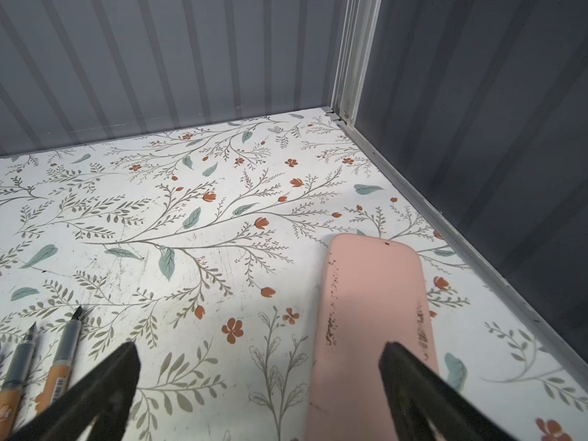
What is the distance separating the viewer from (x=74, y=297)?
0.19 metres

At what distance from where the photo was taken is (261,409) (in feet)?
0.50

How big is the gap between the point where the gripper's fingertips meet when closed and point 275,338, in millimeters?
92

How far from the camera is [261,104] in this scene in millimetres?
439

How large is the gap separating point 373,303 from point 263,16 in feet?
1.27

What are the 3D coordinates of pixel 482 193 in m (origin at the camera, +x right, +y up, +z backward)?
(0.190, 0.027, -0.279)

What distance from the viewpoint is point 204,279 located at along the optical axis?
0.21 meters

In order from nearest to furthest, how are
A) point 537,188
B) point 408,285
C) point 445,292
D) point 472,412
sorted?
1. point 472,412
2. point 408,285
3. point 445,292
4. point 537,188

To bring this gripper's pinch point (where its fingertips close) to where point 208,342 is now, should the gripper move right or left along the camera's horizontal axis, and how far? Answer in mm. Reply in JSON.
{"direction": "left", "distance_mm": 52}

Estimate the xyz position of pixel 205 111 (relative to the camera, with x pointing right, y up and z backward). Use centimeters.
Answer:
(-15.5, 17.7, -41.3)

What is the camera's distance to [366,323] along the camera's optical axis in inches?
6.48

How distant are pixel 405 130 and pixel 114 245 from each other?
0.38 metres

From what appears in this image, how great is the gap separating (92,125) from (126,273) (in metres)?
0.31

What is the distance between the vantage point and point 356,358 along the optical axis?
151mm

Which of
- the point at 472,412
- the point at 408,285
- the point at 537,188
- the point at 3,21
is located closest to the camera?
the point at 472,412

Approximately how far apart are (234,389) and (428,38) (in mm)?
385

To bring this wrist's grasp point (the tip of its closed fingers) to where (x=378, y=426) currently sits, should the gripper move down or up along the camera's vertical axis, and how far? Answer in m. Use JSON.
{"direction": "down", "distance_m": 0.047}

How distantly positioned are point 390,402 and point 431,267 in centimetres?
15.6

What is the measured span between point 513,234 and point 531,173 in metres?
0.05

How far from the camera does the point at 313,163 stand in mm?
331

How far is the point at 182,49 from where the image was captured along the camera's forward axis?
0.34 m

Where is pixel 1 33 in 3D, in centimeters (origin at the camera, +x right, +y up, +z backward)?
(-36.7, 22.0, -26.2)

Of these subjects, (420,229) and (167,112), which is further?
(167,112)

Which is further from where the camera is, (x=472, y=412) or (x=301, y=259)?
(x=301, y=259)

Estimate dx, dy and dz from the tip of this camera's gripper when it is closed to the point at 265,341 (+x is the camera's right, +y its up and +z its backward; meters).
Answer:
(-0.010, -0.033, -0.085)

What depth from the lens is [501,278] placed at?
0.25m

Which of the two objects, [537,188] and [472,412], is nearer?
[472,412]
